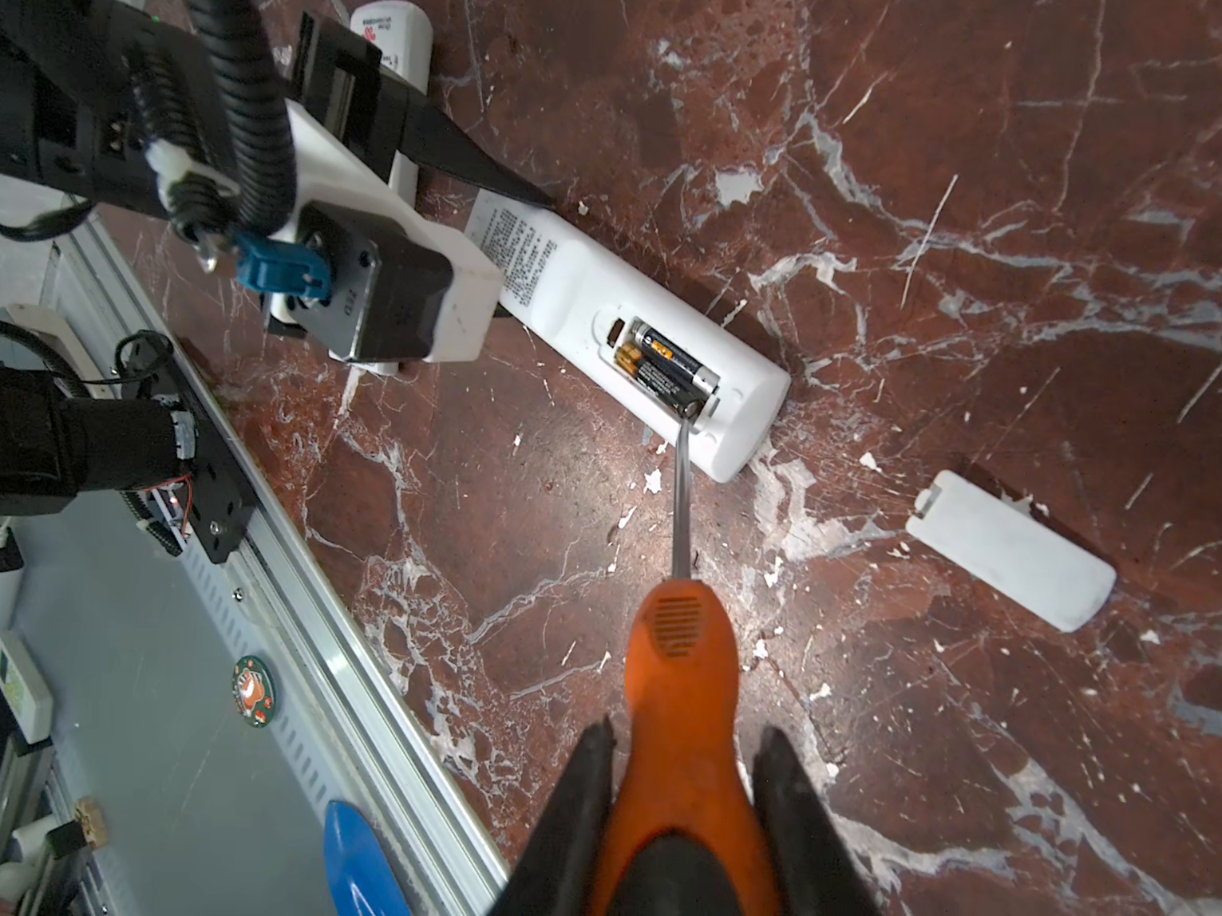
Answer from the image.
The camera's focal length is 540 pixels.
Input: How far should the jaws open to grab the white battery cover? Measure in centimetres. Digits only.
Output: 2.5
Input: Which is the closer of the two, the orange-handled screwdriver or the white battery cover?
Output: orange-handled screwdriver
